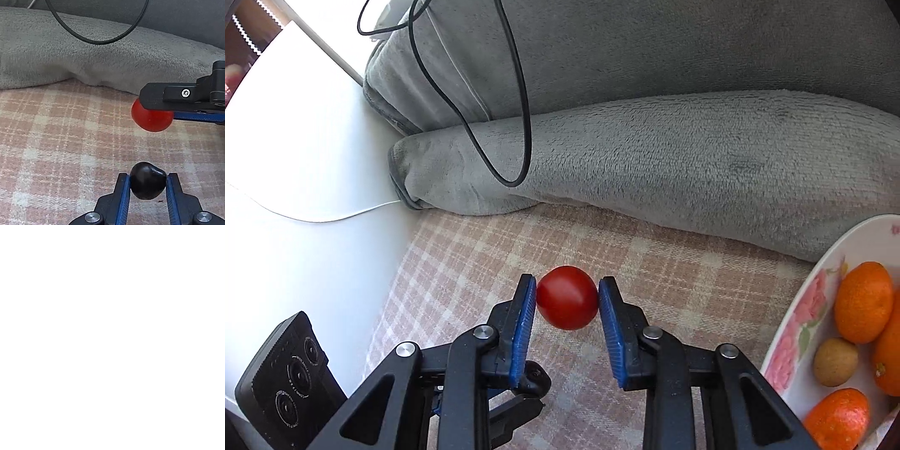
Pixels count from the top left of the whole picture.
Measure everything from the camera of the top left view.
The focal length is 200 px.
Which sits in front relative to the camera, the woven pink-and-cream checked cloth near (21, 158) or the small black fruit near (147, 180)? The small black fruit.
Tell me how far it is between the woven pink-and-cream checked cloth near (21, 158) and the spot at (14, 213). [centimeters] 4.6 cm.
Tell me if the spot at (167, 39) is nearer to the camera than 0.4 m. Yep.
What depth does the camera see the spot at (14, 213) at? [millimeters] 115 mm.
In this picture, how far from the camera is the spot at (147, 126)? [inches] 5.5 in.
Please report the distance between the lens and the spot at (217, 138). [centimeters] 21.6 cm.
